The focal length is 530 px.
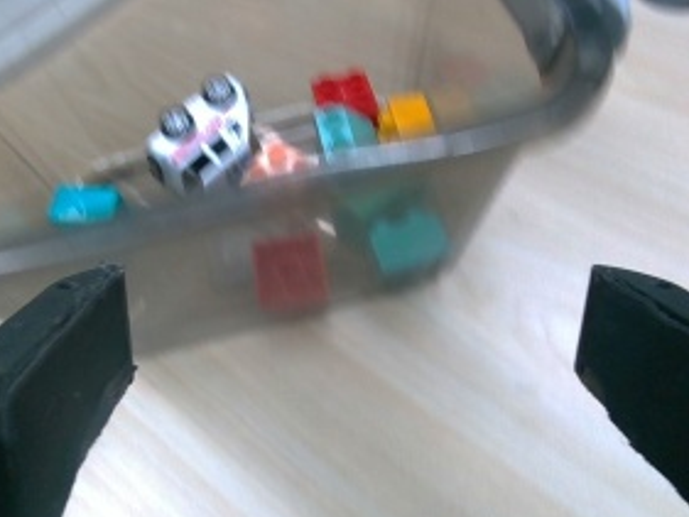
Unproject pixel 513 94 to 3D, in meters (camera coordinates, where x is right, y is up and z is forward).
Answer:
(0.061, 0.060, 0.197)

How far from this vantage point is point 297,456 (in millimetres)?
226

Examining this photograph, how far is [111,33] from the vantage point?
14.10 inches

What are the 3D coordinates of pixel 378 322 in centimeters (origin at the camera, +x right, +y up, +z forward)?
(1.6, -3.0, 25.5)

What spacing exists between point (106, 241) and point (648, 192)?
10.57 inches

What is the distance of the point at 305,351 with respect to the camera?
24.8cm

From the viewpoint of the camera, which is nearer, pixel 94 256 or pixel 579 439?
pixel 94 256

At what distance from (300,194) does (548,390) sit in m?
0.161

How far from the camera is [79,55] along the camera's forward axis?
1.141 ft

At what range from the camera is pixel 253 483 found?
0.222 meters

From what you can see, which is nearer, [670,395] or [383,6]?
[670,395]

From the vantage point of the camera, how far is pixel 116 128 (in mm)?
315

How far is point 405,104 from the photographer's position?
0.271 meters

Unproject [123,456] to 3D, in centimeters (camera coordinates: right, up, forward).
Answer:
(-9.7, -8.7, 22.7)

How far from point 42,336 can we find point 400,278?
0.652 feet

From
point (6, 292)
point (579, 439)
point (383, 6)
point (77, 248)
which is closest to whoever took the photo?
point (77, 248)

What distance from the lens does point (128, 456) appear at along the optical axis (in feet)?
0.744

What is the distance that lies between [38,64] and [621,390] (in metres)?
0.388

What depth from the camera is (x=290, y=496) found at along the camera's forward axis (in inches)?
8.63

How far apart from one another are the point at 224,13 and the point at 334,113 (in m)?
0.157

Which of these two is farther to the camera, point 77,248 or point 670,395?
point 77,248

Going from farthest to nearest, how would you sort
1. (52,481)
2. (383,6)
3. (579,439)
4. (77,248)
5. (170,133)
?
1. (383,6)
2. (170,133)
3. (579,439)
4. (77,248)
5. (52,481)

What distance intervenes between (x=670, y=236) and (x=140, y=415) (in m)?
0.268
